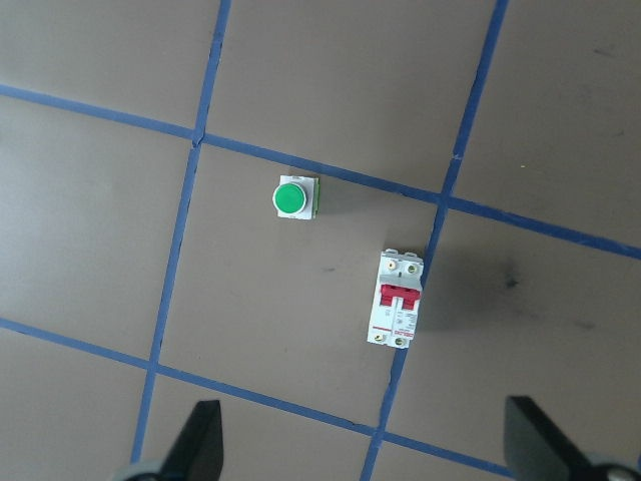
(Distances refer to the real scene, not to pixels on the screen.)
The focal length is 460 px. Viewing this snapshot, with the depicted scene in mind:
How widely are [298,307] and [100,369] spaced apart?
225 millimetres

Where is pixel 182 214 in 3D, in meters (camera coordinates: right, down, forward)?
(-0.141, -0.022, 0.454)

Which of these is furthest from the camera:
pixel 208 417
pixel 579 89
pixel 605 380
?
pixel 605 380

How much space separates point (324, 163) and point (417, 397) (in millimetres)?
242

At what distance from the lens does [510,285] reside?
42.5 centimetres

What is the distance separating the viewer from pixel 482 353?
0.436 m

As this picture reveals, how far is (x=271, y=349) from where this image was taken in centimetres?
46.1

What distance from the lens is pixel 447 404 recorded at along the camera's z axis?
446 mm

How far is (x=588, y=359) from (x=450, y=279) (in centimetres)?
14.6

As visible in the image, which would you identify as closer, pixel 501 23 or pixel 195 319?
pixel 501 23

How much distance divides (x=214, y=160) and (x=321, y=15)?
0.164 meters

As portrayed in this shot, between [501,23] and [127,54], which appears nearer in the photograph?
[501,23]

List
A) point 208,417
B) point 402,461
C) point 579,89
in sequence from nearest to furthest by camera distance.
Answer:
point 208,417 < point 579,89 < point 402,461

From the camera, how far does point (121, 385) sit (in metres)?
0.487

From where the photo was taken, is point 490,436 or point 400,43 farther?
point 490,436

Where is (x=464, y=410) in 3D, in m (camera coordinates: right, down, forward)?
(0.133, 0.166, 0.445)

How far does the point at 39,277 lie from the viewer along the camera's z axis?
1.578 ft

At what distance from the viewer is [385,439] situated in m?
0.460

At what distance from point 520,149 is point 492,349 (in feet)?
0.606

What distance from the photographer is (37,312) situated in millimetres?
486

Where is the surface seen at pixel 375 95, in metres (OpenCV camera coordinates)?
(0.044, -0.128, 0.419)

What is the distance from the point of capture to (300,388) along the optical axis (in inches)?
18.20

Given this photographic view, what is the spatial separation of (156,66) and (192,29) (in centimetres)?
4.9
